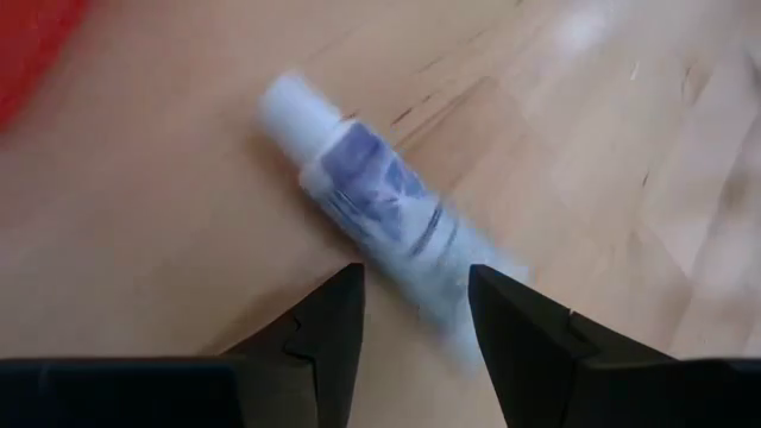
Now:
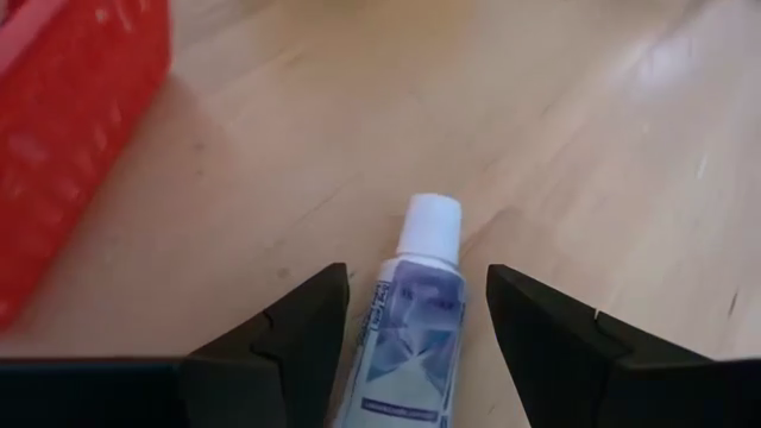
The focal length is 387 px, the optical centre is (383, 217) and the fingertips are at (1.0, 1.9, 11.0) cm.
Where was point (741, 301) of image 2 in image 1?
[652, 177]
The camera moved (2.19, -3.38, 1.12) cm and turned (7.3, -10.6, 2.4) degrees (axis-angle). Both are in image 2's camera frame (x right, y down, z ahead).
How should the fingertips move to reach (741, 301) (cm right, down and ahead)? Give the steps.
Match in image 1: (652, 177)
Lens distortion: small
Corrected for the turn = (652, 177) rotated by (-7.3, 10.6, -2.4) degrees = (771, 209)
Shift in y = 209 − 301 = -92 px
Pixels from centre = 209 − 217 = -8 px
Depth = (focal length × move down − pixels from centre × move ahead) / shift = (387 × (-3.38) − (-8) × 1.12) / (-92) = (-1308.06 − (-8.96)) / (-92) = -1299.1 / (-92) = 14.1 cm
Right of the camera ≈ 13.2 cm
Down from the camera ≈ 3.1 cm
Offset = (right, down, depth) − fingertips = (13.2, 3.1, 14.1) − (1.0, 1.9, 11.0) = (12.2, 1.2, 3.1) cm
Is that point where the fingertips would close? no
